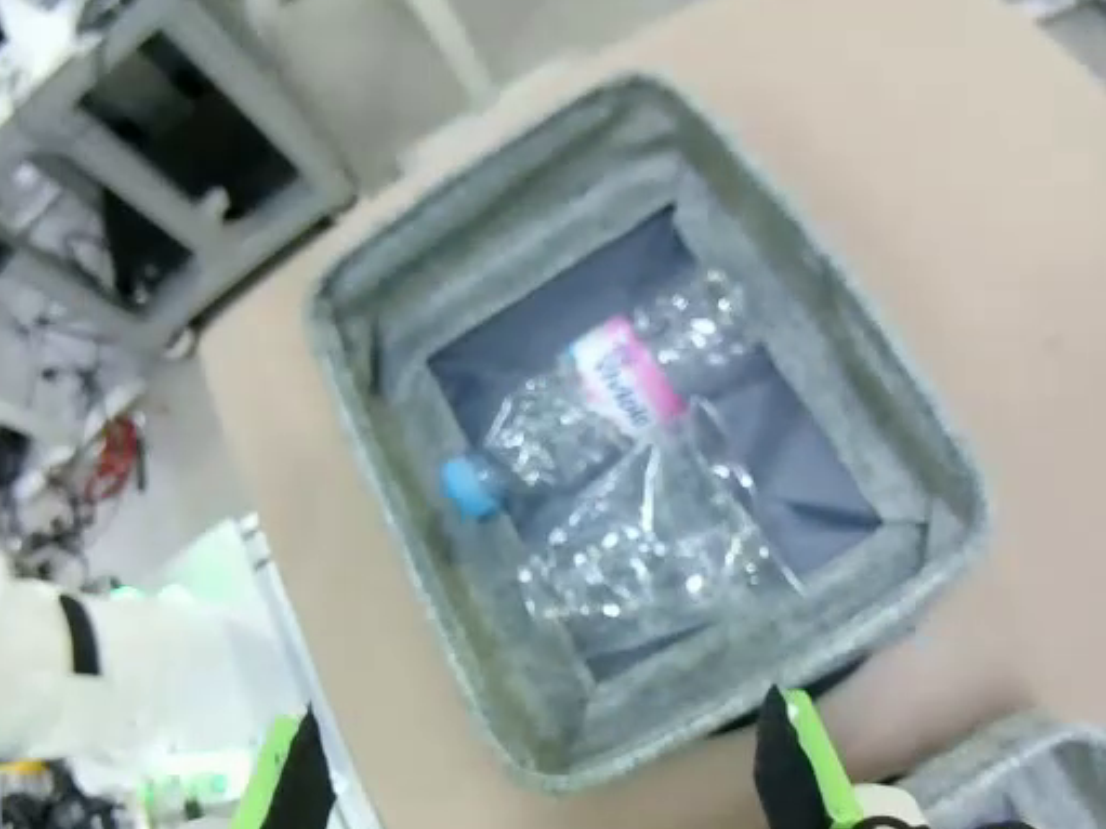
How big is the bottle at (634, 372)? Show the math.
Actual size ≈ 18.3 cm
Opposite edges: (453, 500), (743, 297)
Apparent size = √((743 - 453)² + (500 - 297)²) = 354 px
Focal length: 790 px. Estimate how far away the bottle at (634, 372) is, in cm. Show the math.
Depth = focal length × actual size / apparent size = 790 × 18.3 / 354 = 40.8 cm
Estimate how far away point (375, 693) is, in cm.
40.7
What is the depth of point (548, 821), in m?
0.368
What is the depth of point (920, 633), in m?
0.335
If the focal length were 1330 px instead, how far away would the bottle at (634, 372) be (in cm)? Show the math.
Depth = focal length × actual size / apparent size = 1330 × 18.3 / 354 = 68.8 cm
